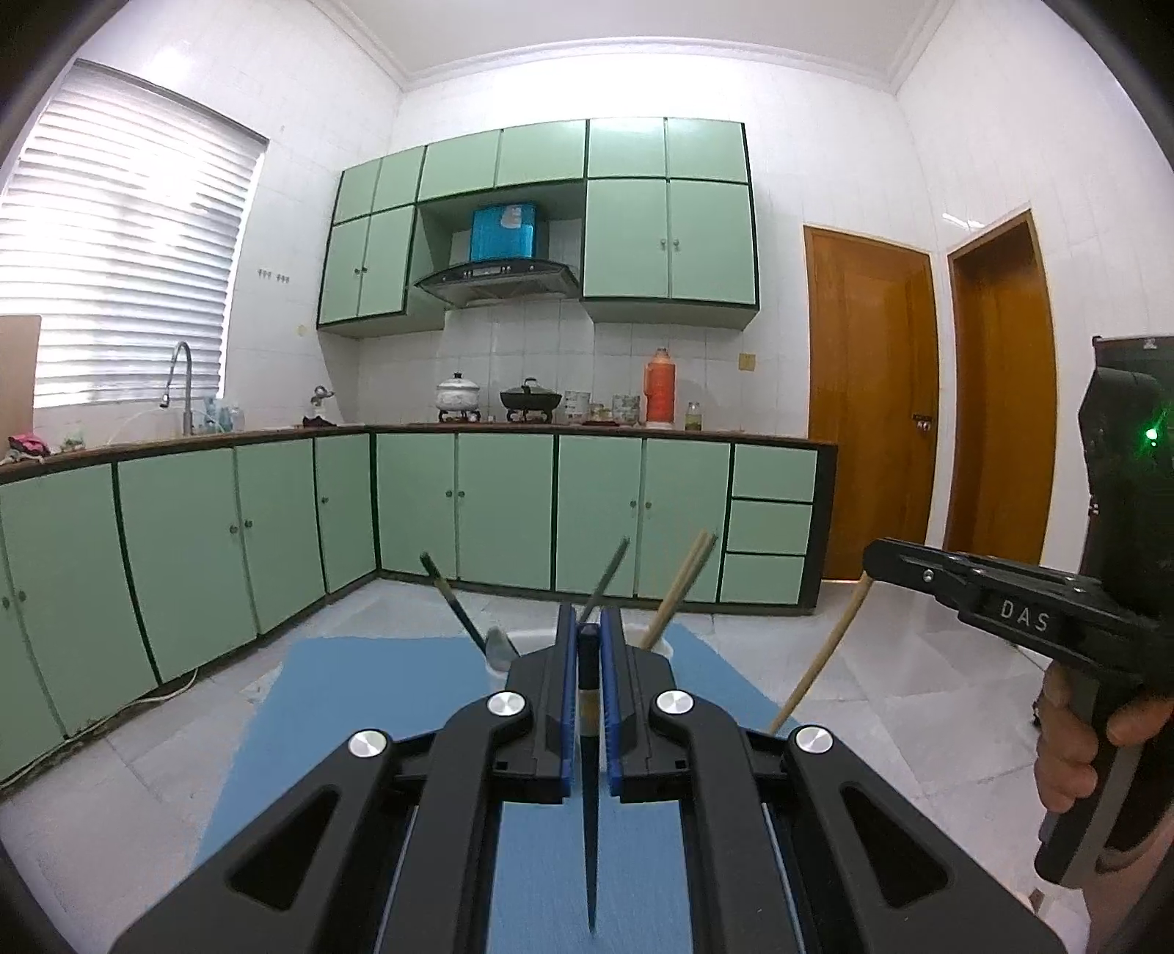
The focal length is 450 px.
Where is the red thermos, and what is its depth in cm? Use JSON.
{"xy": [659, 390], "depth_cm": 179.2}
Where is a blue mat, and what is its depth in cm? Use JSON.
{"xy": [353, 705], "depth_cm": 40.0}
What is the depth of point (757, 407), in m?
2.181
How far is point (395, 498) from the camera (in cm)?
202.9
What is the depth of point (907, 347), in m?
1.967
